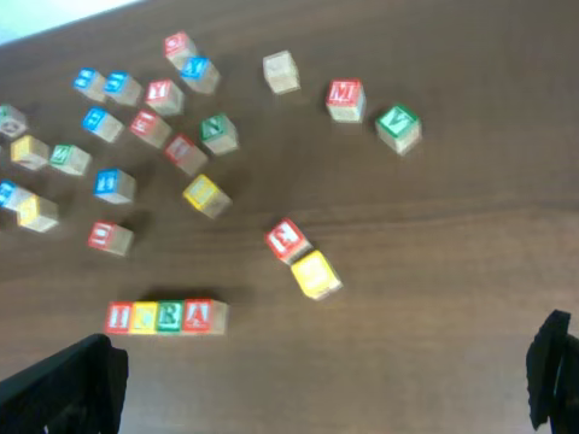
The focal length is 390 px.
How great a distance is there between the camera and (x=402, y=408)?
32.0cm

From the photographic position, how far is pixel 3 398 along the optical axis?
0.207 ft

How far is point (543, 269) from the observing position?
317 mm

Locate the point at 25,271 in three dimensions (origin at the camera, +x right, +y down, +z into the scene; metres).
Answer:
(-0.336, 0.070, 0.512)

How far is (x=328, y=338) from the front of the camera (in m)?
0.36

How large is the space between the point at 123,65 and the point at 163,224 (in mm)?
281

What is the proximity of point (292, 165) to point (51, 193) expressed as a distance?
34.7 cm

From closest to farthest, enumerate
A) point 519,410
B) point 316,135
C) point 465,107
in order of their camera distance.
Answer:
1. point 519,410
2. point 465,107
3. point 316,135

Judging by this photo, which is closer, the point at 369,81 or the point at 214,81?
the point at 369,81

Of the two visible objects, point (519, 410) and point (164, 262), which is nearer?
point (519, 410)

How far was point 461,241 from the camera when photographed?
34.7 cm

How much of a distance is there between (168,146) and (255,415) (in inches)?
12.94

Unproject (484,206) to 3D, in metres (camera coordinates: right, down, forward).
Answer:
(0.179, -0.009, 0.350)

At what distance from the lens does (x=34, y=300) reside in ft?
1.61

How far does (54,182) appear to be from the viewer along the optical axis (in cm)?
54.9

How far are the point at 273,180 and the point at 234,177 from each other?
49 millimetres

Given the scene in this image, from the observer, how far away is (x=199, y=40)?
1.806 ft

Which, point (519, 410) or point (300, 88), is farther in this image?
point (300, 88)

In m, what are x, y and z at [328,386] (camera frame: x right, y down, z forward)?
(0.035, 0.150, 0.345)

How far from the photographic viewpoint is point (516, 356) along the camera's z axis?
30.4cm

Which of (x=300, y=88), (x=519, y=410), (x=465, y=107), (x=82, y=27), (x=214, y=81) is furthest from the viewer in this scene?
(x=82, y=27)

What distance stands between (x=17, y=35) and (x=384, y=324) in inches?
30.35

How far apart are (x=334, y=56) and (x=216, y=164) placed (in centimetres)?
19.1
